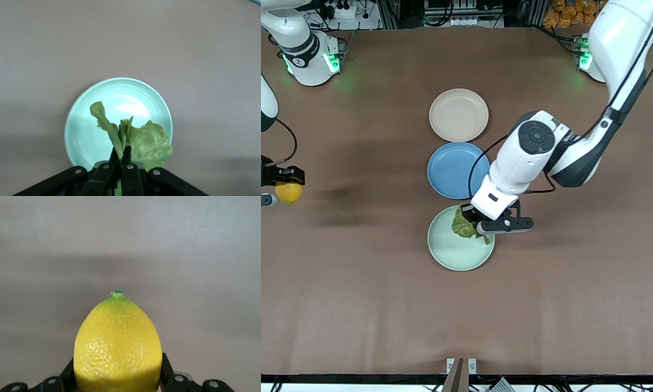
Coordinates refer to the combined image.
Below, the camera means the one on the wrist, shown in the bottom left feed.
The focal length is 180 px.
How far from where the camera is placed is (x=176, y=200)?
263 mm

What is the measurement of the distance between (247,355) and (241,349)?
0.65 inches

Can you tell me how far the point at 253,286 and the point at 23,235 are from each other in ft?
1.296

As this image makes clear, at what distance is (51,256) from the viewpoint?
312 mm

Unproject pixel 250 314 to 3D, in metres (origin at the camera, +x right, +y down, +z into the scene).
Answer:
(0.203, 0.035, 0.295)

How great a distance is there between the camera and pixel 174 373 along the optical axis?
12.0 cm

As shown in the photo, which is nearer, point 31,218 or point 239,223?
point 239,223

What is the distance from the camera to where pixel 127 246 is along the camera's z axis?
291 millimetres

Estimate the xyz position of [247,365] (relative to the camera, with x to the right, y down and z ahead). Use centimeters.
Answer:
(21.4, 13.2, 32.1)

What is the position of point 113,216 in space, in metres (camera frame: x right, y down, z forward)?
(-0.027, -0.123, 0.281)

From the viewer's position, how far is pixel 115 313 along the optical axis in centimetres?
11.8

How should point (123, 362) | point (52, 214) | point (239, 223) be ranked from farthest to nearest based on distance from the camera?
point (52, 214), point (239, 223), point (123, 362)

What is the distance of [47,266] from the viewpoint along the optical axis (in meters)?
0.318

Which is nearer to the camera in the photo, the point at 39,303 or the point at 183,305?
the point at 183,305

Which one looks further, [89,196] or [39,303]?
[39,303]

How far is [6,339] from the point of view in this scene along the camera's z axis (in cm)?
37.5

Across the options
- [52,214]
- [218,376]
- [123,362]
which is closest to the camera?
[123,362]

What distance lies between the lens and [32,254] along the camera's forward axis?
1.034 ft

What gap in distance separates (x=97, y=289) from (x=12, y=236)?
0.574ft

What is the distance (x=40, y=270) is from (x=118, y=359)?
0.918 feet

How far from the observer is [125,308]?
0.403 feet

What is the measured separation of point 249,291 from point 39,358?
1.388 feet

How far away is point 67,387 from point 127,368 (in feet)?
0.156
